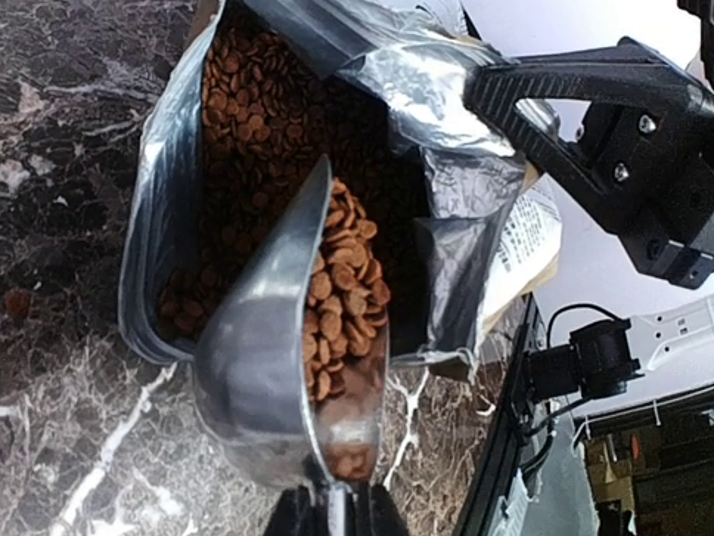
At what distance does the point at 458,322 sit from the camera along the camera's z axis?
17.4 cm

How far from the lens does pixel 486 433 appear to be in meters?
0.463

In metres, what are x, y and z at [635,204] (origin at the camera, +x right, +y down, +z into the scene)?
(0.106, -0.023, 0.172)

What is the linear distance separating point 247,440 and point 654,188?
6.42 inches

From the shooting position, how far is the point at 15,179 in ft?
0.498

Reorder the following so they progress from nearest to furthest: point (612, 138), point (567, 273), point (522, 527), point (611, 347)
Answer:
point (612, 138)
point (522, 527)
point (611, 347)
point (567, 273)

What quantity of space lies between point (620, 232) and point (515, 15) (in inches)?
24.01

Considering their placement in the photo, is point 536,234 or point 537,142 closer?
point 537,142

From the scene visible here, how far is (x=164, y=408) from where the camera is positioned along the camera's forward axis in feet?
0.604

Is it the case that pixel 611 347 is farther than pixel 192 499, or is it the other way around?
pixel 611 347

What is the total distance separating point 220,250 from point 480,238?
0.324ft

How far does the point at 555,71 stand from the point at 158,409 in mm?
191

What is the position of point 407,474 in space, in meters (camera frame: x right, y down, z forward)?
(0.035, 0.139, 0.322)

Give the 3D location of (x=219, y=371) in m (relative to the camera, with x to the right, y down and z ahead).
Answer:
(-0.028, 0.021, 0.098)

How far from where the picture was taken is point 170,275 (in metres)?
0.171

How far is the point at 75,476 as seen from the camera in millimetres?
143

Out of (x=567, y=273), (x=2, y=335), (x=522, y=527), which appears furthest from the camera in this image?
(x=567, y=273)

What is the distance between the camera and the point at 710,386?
70.2 cm

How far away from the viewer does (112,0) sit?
210 millimetres

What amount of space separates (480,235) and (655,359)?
1.353ft

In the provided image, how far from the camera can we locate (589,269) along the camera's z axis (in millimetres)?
757

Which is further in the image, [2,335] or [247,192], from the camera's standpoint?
[247,192]

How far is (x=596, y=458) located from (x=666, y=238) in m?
4.494
